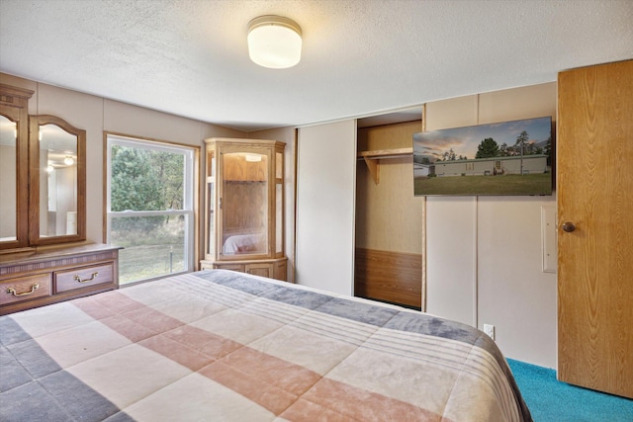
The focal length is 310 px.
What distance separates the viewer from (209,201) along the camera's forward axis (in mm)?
3637

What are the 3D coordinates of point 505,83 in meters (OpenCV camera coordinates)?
(1.49, -1.00, 2.41)

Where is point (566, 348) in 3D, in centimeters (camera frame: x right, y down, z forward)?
(177, 97, 218)

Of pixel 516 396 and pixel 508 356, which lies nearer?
pixel 516 396

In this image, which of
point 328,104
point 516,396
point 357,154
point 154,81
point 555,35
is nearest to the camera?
point 516,396

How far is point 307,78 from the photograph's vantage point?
91.6 inches

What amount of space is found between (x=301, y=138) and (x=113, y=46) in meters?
2.21

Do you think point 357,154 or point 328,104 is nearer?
point 328,104

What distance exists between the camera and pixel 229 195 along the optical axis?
12.0 feet

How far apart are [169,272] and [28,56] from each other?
7.32 ft

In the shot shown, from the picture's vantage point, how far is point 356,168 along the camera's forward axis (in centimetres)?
367

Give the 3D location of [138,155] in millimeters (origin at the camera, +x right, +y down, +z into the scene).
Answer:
(-1827, -570, 3158)

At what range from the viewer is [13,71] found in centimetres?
222

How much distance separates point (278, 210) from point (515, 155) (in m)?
2.57

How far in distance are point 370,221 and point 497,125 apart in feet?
6.09

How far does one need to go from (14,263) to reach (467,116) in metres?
3.54

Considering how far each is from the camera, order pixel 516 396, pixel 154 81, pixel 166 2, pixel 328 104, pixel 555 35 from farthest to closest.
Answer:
1. pixel 328 104
2. pixel 154 81
3. pixel 555 35
4. pixel 166 2
5. pixel 516 396

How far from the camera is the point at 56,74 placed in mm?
2277

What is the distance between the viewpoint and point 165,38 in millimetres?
1748

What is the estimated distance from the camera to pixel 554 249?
237cm

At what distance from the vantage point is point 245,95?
107 inches

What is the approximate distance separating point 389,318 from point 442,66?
173cm
